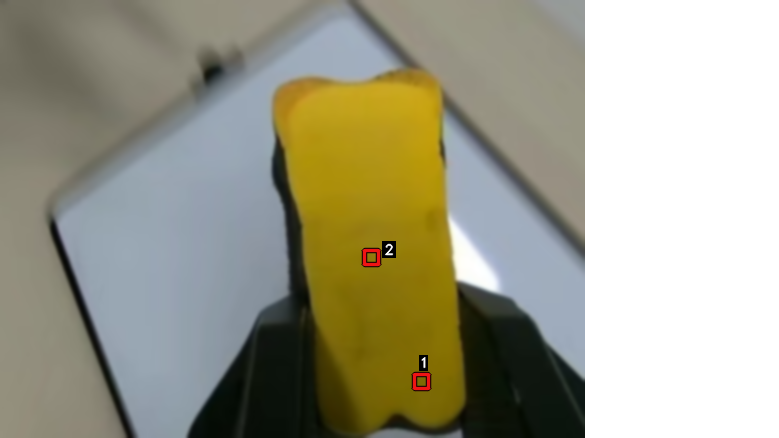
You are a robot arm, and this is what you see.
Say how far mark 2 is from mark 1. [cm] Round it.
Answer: 2 cm
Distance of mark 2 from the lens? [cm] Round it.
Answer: 8 cm
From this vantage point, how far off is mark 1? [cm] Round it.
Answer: 8 cm
